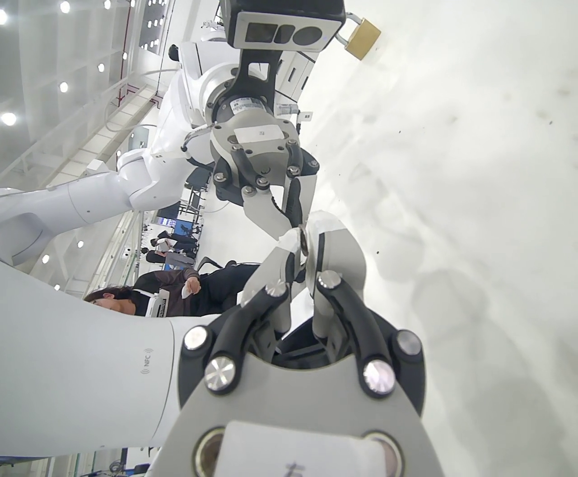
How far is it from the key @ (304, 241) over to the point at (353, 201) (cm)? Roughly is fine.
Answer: 18 cm.
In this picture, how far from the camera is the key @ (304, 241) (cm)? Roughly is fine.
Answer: 12 cm.
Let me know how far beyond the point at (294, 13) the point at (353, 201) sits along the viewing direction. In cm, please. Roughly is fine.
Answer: 17 cm.
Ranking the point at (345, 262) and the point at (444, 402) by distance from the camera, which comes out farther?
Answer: The point at (444, 402).
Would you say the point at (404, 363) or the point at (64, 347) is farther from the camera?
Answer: The point at (64, 347).
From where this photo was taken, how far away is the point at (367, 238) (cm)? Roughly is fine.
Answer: 24 cm.
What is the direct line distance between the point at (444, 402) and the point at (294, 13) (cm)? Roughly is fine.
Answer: 27 cm.
